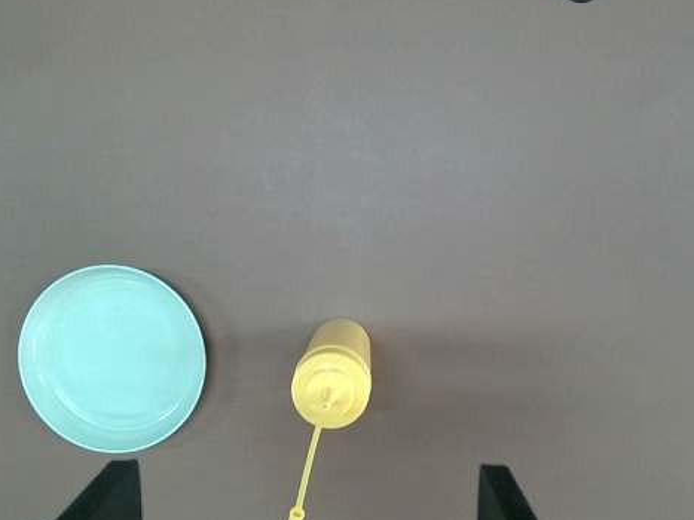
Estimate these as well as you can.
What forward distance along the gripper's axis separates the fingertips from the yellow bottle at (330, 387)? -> Still 274 mm.
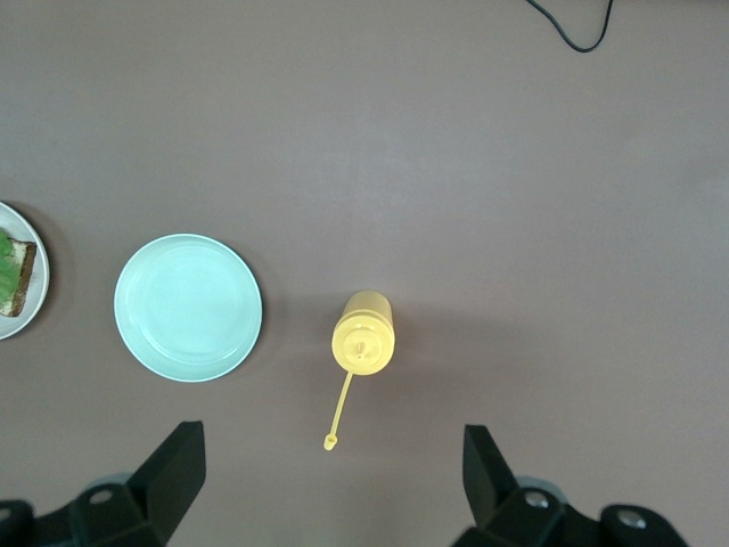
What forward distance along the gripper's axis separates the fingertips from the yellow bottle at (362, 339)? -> Still 261 mm.
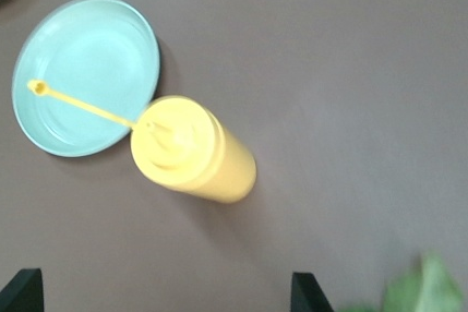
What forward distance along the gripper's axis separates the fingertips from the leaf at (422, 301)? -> Still 168 mm.
